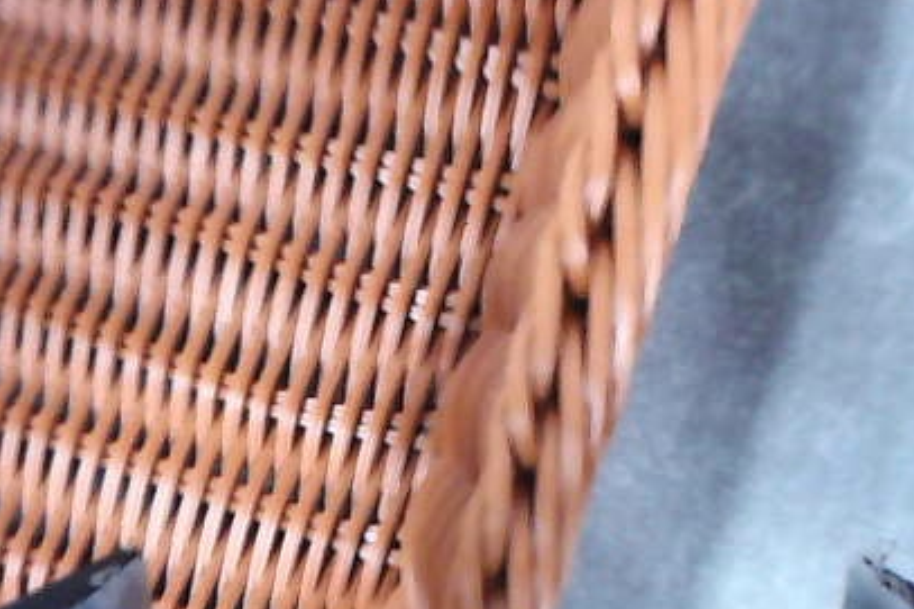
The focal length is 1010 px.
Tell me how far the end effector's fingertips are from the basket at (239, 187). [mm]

93 mm.

